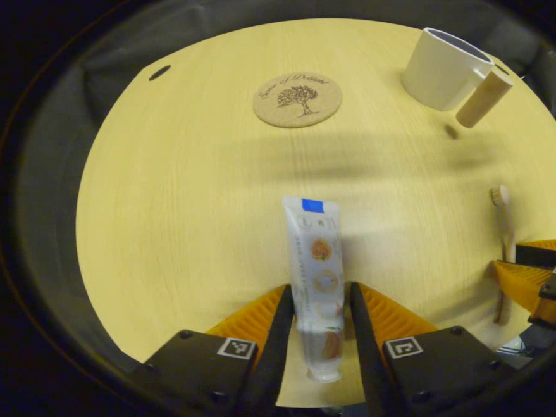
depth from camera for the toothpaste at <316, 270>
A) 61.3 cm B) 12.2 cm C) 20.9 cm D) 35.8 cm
B)
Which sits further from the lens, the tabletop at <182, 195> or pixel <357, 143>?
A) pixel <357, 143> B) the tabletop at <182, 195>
B)
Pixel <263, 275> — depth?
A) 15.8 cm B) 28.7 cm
A)
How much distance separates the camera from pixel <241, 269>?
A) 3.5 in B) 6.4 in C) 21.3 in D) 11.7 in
B)
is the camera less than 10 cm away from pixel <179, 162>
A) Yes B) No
B)
